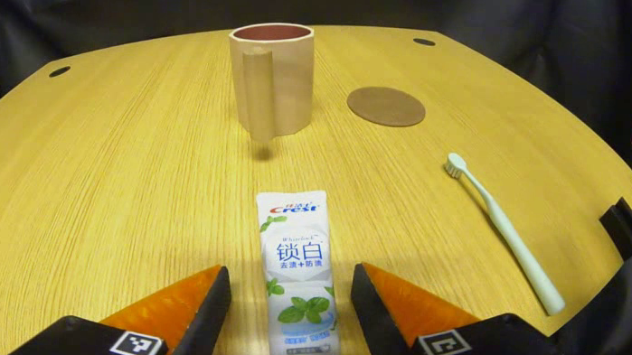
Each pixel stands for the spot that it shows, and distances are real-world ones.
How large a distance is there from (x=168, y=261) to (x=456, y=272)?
177 mm

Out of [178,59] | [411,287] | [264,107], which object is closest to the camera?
[411,287]

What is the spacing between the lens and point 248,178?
0.686ft

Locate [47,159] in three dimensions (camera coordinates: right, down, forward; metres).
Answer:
(-0.273, -0.014, 0.199)

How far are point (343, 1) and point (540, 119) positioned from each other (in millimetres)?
500

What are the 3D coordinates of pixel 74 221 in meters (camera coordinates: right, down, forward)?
(-0.178, 0.042, 0.158)

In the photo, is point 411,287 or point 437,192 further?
point 437,192

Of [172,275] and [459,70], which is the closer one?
[172,275]

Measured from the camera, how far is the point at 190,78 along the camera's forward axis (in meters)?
0.338

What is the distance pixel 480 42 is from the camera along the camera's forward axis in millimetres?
590

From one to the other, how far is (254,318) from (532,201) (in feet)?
0.790

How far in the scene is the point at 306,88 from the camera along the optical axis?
0.232 meters

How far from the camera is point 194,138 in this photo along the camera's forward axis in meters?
0.241

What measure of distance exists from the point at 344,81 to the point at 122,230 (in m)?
0.297

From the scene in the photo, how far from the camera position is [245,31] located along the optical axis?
219mm

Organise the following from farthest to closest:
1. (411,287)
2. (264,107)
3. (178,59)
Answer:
1. (178,59)
2. (264,107)
3. (411,287)

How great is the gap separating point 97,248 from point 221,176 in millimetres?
112

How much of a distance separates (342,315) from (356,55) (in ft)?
1.335

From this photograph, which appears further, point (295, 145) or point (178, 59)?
point (178, 59)

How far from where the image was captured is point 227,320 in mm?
133

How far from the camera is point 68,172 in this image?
19.2 cm

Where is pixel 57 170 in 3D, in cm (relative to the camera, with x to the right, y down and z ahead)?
(-24.2, -0.2, 19.1)

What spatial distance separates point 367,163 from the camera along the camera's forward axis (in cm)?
22.8
